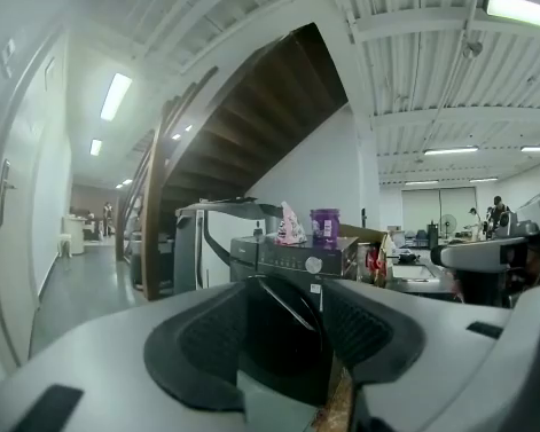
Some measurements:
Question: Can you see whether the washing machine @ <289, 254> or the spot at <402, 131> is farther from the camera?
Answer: spot at <402, 131>

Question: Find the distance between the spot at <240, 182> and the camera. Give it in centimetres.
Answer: 239.8

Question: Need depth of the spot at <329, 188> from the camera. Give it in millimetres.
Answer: 2006

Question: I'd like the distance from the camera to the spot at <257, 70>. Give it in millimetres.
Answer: 1149

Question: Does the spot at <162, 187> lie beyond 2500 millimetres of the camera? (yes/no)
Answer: No.

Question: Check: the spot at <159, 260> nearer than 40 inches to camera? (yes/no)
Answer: No.

